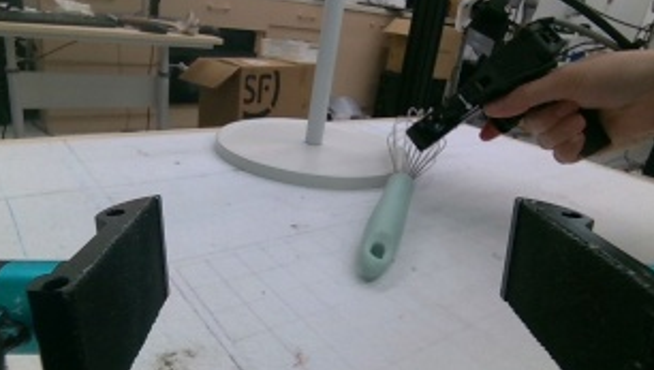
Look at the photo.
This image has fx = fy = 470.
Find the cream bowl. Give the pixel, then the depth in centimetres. not in this picture
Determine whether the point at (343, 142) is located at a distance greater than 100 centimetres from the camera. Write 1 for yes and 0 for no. 0
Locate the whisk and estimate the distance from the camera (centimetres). (387, 227), 31.8 centimetres
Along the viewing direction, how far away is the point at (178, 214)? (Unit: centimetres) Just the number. 33.0
